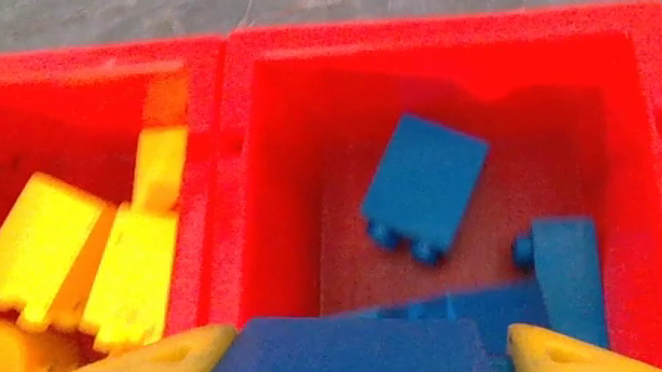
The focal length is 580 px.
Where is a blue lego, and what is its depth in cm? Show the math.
Position in the image: (415, 202)
Endpoints: (376, 172), (465, 206)
Span in pixels = sqrt((465 - 376)^2 + (206 - 172)^2) = 95 px
Actual span: about 3.1 cm
Depth = focal length * actual span / span in pixels = 580 * 3.1 / 95 = 18.9 cm
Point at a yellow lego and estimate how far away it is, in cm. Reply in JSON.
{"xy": [15, 359], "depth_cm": 19.2}
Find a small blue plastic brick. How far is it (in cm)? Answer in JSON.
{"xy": [560, 248], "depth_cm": 17.7}
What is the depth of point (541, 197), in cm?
21.4
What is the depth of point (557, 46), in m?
0.156
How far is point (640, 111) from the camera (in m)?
0.147
